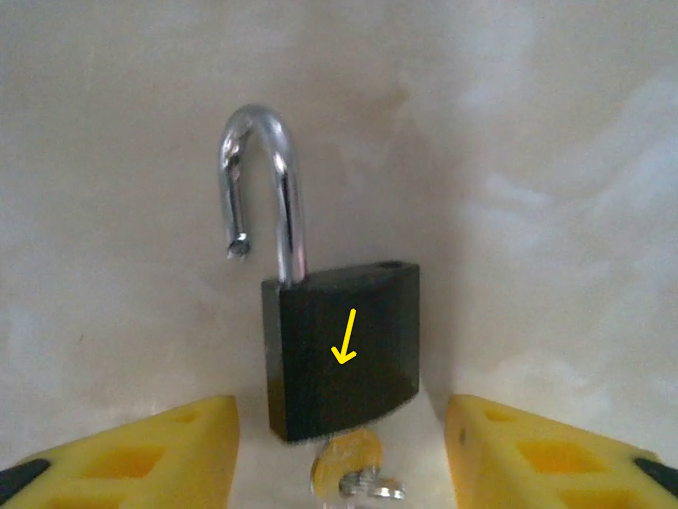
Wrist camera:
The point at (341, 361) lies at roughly 7.5 centimeters from the camera.
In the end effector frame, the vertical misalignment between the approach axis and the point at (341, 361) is 2.3 centimeters up.
